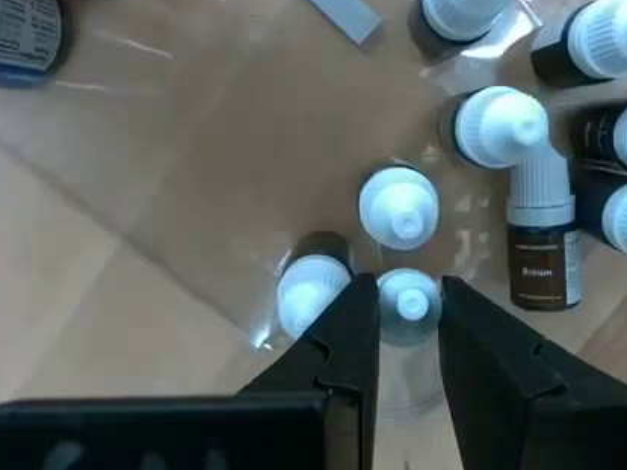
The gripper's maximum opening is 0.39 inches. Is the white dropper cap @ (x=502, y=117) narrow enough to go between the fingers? No
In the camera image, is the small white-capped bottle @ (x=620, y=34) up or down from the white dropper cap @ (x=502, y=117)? Up
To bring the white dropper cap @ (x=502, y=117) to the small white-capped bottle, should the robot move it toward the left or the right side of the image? Right
